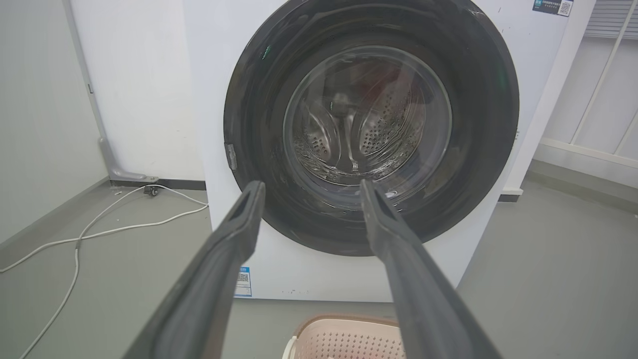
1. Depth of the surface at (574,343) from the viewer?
around 58.1 cm
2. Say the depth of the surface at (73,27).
around 84.7 cm
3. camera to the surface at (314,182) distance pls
around 53.3 cm
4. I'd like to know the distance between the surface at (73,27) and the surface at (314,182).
around 110.2 cm
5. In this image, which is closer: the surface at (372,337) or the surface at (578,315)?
the surface at (372,337)
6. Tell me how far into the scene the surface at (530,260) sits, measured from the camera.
around 85.5 cm
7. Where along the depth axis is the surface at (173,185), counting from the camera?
around 116.3 cm
